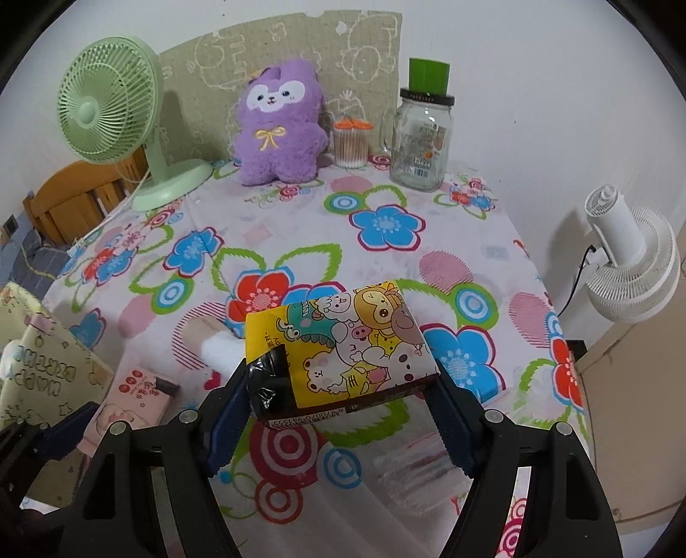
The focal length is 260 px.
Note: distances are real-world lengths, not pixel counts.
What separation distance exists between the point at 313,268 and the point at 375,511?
19.9 cm

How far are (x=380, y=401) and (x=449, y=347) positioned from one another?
0.110 meters

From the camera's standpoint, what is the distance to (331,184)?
13.69 inches

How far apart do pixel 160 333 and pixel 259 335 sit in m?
0.155

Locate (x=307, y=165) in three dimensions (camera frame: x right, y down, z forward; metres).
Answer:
(-0.048, -0.181, 0.340)

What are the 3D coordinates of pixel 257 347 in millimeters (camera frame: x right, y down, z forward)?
(-33, 21, 100)

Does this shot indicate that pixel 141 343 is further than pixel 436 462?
Yes

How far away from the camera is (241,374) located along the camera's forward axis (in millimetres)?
98

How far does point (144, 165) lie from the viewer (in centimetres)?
44.0

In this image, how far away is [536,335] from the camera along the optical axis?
18.6 cm

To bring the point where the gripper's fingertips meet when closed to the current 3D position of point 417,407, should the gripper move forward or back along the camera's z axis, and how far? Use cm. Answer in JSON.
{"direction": "forward", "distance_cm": 2.6}

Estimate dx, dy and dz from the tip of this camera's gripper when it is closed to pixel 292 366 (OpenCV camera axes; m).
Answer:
(-0.020, -0.009, -0.032)

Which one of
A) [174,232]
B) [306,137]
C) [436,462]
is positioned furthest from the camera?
[306,137]

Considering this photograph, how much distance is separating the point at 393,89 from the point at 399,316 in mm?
429

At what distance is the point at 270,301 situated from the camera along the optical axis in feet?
0.704

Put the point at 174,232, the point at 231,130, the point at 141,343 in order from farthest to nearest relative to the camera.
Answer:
the point at 231,130 > the point at 174,232 > the point at 141,343

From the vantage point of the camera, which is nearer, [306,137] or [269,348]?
[269,348]

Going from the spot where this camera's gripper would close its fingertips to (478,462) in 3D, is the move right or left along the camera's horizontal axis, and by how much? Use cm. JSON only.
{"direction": "right", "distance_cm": 3.8}

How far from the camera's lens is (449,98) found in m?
0.239

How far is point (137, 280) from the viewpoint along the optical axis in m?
0.236

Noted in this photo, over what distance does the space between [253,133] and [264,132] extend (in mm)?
19

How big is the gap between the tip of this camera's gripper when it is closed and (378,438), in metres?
0.058

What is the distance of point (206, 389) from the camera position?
0.163 m

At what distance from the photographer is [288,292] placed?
0.221 metres

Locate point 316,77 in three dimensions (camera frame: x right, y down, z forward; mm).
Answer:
(-39, -340, 311)

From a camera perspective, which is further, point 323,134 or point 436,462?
point 323,134

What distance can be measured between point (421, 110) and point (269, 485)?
0.392m
